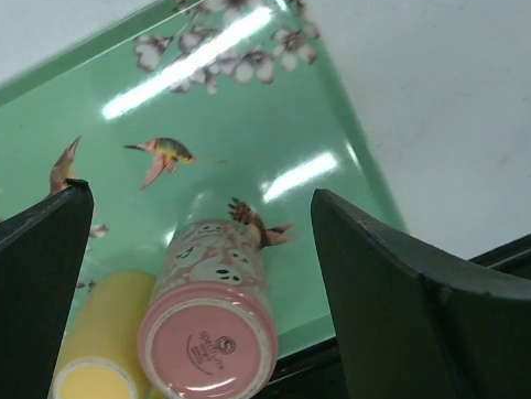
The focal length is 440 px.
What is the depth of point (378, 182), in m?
0.35
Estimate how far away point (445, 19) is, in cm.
33.2
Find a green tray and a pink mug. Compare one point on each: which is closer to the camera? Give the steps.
Green tray: pixel (219, 69), depth ≈ 34.5 cm
Pink mug: pixel (207, 340), depth ≈ 25.9 cm
Depths: 25.9 < 34.5
Closer: pink mug
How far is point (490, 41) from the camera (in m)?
0.33
